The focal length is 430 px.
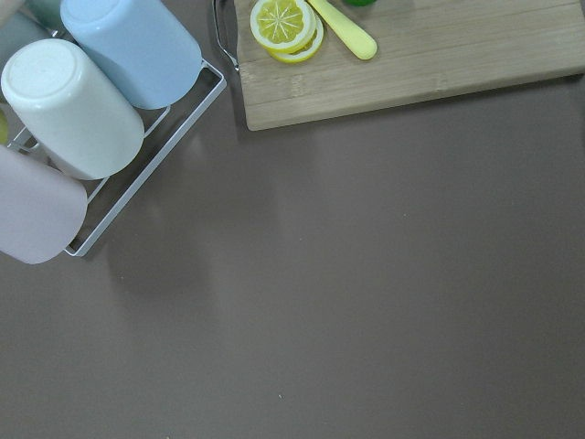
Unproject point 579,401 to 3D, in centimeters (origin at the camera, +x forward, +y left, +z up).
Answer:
(36.5, -24.7, -15.5)

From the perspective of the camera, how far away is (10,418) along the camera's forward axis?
1.310 feet

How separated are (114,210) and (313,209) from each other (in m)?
0.19

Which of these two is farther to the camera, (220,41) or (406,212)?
(220,41)

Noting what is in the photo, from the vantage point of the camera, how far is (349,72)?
1.327 ft

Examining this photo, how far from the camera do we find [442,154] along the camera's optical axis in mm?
403

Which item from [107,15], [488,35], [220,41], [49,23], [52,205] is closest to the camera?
[107,15]

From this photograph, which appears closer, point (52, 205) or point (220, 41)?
point (52, 205)

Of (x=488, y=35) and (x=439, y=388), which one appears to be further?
(x=488, y=35)

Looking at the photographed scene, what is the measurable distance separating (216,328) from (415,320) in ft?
0.60

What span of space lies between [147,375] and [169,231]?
0.14m

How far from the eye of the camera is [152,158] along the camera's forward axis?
1.388ft

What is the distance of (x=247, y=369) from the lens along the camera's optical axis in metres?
0.39

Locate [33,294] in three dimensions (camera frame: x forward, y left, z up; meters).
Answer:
(0.414, 0.254, -0.070)

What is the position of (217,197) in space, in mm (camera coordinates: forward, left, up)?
(414, 74, 24)

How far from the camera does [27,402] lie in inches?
15.75

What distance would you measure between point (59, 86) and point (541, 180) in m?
0.40

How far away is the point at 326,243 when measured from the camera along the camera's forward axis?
0.40 metres

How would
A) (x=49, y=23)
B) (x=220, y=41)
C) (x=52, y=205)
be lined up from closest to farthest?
(x=52, y=205), (x=49, y=23), (x=220, y=41)

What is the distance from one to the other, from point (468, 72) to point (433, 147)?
0.247 ft

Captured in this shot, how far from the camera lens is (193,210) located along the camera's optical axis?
1.357 feet

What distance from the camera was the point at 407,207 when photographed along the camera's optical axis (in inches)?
15.69

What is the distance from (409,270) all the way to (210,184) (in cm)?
20.5
